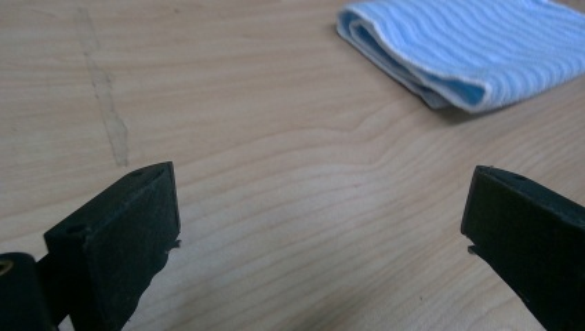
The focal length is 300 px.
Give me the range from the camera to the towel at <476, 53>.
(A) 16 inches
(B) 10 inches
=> B
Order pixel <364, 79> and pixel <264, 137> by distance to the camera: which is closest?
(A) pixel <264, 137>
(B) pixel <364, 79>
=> A
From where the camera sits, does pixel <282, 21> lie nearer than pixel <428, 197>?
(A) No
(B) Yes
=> A
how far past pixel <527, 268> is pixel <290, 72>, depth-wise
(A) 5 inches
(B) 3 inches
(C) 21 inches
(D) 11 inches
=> A
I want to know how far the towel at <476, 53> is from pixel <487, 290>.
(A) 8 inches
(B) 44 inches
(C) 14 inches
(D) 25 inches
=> A
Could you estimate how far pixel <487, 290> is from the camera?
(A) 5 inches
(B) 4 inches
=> A
